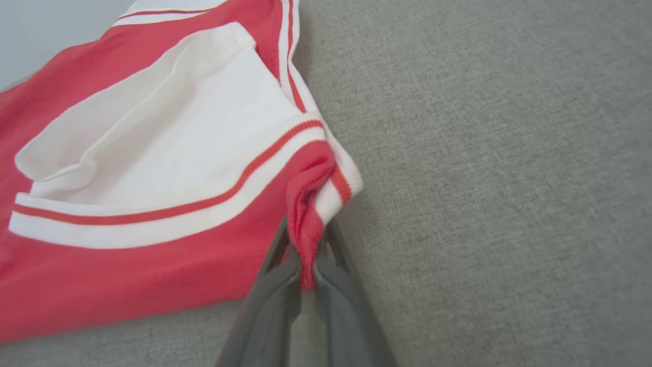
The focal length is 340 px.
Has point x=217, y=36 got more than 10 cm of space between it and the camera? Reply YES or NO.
YES
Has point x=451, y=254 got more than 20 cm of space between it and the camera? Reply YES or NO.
NO
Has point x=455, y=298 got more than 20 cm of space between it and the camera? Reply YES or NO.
NO
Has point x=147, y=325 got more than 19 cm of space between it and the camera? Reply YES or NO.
NO
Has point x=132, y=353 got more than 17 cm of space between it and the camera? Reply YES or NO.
NO
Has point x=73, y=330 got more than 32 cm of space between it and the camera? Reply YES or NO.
NO
